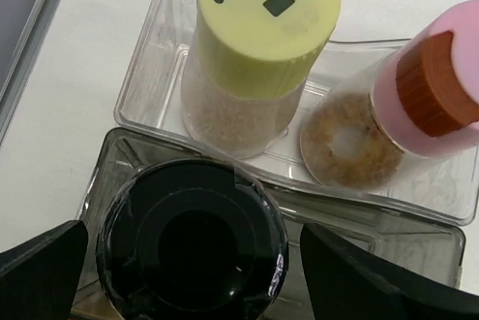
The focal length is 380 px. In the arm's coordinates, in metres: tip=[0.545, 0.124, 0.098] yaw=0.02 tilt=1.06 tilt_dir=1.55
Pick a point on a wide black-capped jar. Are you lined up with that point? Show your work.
Wide black-capped jar: at (192, 252)
Going straight down, the gripper lands at: (193, 230)
Gap right in the image ≈ -0.001 m
Gap up in the image ≈ -0.009 m
Image right, in the arm's axes = (cos(yaw), sin(yaw)) = (cos(0.02), sin(0.02)) = (1.000, 0.020)
Image up, in the arm's axes = (-sin(yaw), cos(yaw)) = (-0.020, 1.000)
Move = gap right × image right + gap up × image up = -0.001 × (1.000, 0.020) + (-0.009) × (-0.020, 1.000) = (-0.001, -0.009) m
New position = tip + move = (0.545, 0.124) + (-0.001, -0.009) = (0.544, 0.115) m
Length of the move = √((-0.001)² + (-0.009)²) = 0.009 m
Lined up (within 0.02 m)? 0.009 < 0.02, so yes
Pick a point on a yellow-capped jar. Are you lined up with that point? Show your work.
Yellow-capped jar: at (264, 16)
Going straight down, the gripper lands at: (193, 230)
Gap right in the image ≈ 0.020 m
Gap up in the image ≈ 0.065 m
Image right, in the arm's axes = (cos(yaw), sin(yaw)) = (cos(0.02), sin(0.02)) = (1.000, 0.020)
Image up, in the arm's axes = (-sin(yaw), cos(yaw)) = (-0.020, 1.000)
Move = gap right × image right + gap up × image up = 0.020 × (1.000, 0.020) + 0.065 × (-0.020, 1.000) = (0.019, 0.065) m
New position = tip + move = (0.545, 0.124) + (0.019, 0.065) = (0.564, 0.189) m
Length of the move = √(0.019² + 0.065²) = 0.068 m
Lined up (within 0.02 m)? 0.068 ≥ 0.02, so no
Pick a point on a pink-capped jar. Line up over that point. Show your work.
Pink-capped jar: at (454, 84)
Going straight down, the gripper lands at: (193, 230)
Gap right in the image ≈ 0.082 m
Gap up in the image ≈ 0.044 m
Image right, in the arm's axes = (cos(yaw), sin(yaw)) = (cos(0.02), sin(0.02)) = (1.000, 0.020)
Image up, in the arm's axes = (-sin(yaw), cos(yaw)) = (-0.020, 1.000)
Move = gap right × image right + gap up × image up = 0.082 × (1.000, 0.020) + 0.044 × (-0.020, 1.000) = (0.081, 0.046) m
New position = tip + move = (0.545, 0.124) + (0.081, 0.046) = (0.626, 0.170) m
Length of the move = √(0.081² + 0.046²) = 0.093 m
Lined up before moving (within 0.02 m)? 0.093 ≥ 0.02, so no
